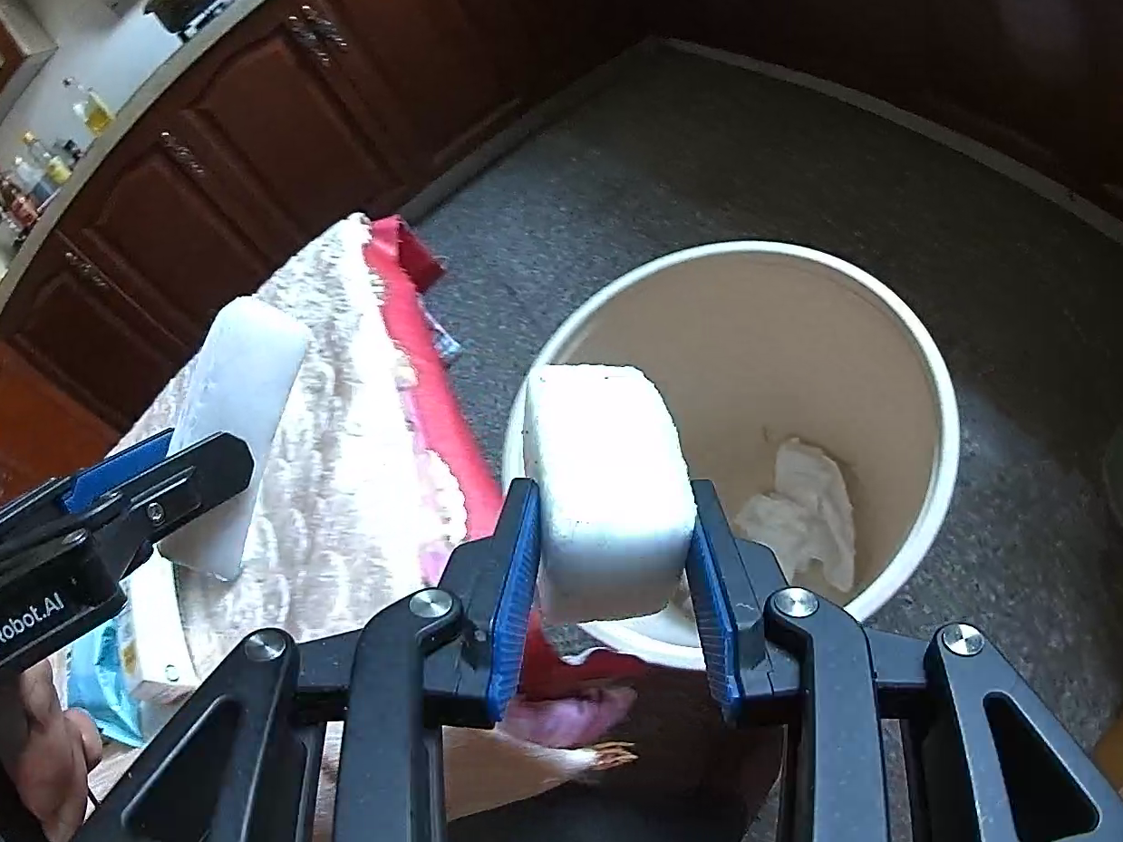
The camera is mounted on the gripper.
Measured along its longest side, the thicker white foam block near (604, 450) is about 62 mm.
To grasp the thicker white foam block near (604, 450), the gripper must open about 31 mm.
